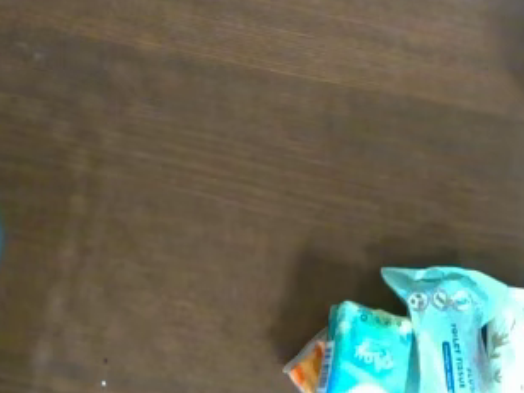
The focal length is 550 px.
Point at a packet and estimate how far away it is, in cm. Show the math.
Location: (370, 336)
Edges: (321, 374), (404, 390)
Size in the image = sqrt((404 - 321)^2 + (390 - 374)^2) = 85 px
Physical size: about 5.3 cm
Distance = focal length * physical size / size in the image = 550 * 5.3 / 85 = 34.3 cm
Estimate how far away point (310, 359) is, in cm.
37.5
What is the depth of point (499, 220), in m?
0.399
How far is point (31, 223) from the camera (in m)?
0.392
